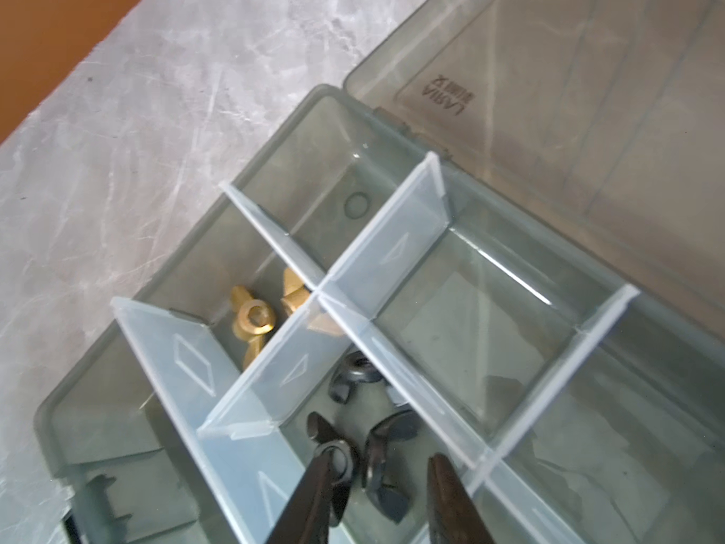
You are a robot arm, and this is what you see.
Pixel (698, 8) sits 165 mm from the camera.
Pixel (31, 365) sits 255 mm from the camera.
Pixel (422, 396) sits 118 mm from the camera.
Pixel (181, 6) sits 323 mm from the camera.
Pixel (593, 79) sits 173 mm from the camera.
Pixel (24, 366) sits 257 mm from the camera.
